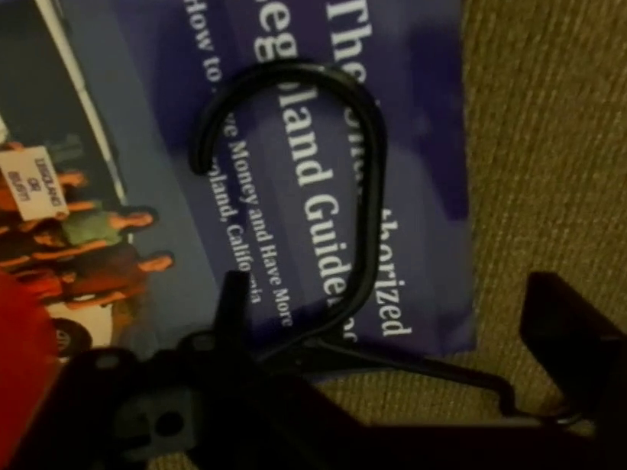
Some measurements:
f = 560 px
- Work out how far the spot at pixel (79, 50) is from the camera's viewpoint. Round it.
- 15 centimeters.
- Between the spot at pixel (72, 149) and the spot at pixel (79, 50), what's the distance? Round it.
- Approximately 3 centimeters.
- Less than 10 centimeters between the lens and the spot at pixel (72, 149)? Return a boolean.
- false
